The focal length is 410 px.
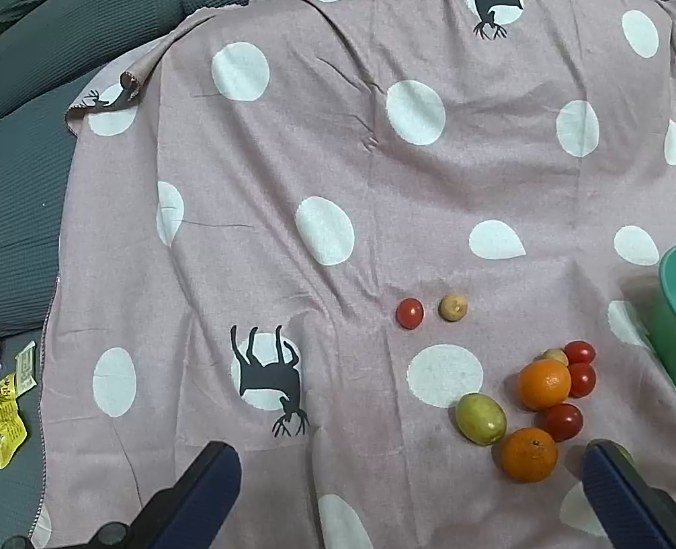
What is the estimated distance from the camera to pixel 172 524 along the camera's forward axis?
0.236ft

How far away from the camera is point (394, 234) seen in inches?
16.94

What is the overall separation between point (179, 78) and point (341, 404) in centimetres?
38.2

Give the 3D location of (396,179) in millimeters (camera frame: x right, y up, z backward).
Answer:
(60, 104, -438)

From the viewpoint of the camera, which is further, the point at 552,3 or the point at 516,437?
the point at 552,3

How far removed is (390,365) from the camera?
14.52 inches

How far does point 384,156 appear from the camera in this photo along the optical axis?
427 millimetres

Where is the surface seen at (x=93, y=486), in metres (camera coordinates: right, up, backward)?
(-0.244, -0.184, -0.303)

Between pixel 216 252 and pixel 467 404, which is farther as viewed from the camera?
pixel 216 252

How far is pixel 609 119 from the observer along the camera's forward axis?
402 mm

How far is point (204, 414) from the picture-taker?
0.334m

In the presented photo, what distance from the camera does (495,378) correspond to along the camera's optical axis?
1.097 feet

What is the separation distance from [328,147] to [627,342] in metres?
0.351

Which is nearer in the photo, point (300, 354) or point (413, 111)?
point (300, 354)

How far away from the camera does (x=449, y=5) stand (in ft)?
1.222

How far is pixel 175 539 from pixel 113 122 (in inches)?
19.61

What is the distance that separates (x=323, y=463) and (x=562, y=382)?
192 mm

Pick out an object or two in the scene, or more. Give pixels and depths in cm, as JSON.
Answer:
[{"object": "oranges", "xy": [528, 455], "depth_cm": 23.9}, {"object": "bowl", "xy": [671, 320], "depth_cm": 25.9}]
